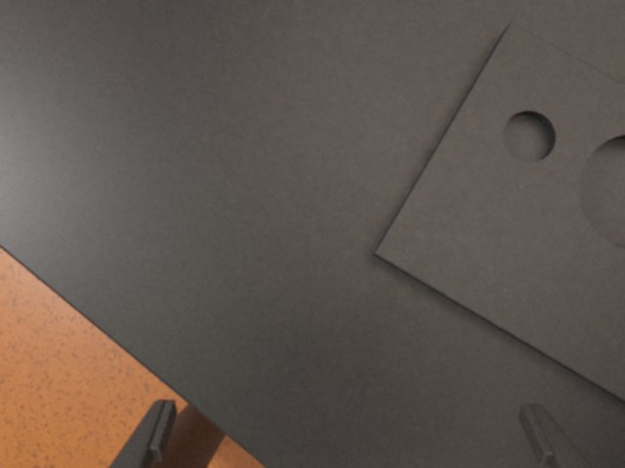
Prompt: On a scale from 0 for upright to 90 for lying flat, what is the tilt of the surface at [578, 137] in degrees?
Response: 90

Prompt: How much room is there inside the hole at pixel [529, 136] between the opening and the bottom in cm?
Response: 0.6

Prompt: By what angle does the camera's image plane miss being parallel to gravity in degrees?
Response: 85

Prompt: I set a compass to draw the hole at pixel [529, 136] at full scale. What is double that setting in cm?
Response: 2.4

